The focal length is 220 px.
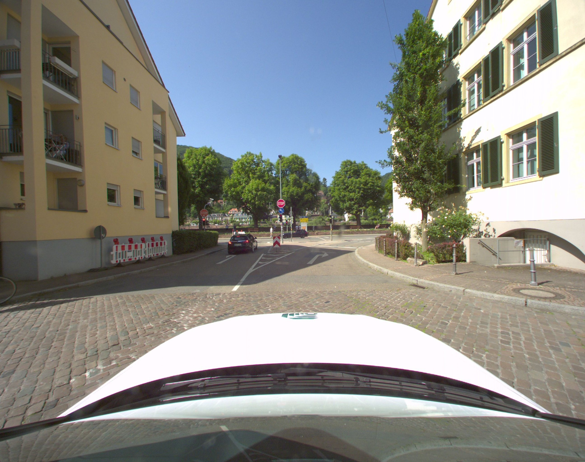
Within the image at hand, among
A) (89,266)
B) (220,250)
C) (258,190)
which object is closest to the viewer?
(89,266)

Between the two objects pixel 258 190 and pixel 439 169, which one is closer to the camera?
pixel 439 169

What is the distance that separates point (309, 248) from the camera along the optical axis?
17878mm

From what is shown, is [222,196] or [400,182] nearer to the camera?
[400,182]

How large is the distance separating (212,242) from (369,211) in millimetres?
32218

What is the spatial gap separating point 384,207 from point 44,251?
1794 inches

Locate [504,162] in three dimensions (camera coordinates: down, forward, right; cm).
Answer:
(-251, 835, 795)

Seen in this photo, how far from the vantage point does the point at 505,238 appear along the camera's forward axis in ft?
24.6

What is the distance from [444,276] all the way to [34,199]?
13320 mm

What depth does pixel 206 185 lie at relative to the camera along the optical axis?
41.0 m

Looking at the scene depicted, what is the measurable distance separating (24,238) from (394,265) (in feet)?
42.7

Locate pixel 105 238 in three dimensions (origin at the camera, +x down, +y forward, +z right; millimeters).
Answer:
(413, 10029, -8738)

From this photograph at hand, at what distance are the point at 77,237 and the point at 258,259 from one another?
298 inches

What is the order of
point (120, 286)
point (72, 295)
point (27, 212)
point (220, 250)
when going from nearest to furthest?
point (72, 295)
point (120, 286)
point (27, 212)
point (220, 250)

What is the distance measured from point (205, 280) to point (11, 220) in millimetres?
6822

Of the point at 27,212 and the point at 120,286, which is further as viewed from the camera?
the point at 27,212

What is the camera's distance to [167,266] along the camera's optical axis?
10841 mm

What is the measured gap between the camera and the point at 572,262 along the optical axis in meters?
6.76

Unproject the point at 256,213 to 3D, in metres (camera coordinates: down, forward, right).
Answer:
(-3.30, 44.65, -8.17)

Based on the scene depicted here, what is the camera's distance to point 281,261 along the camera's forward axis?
445 inches

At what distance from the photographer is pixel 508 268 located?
273 inches

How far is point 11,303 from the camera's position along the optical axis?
18.0ft

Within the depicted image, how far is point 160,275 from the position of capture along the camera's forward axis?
8.53 metres
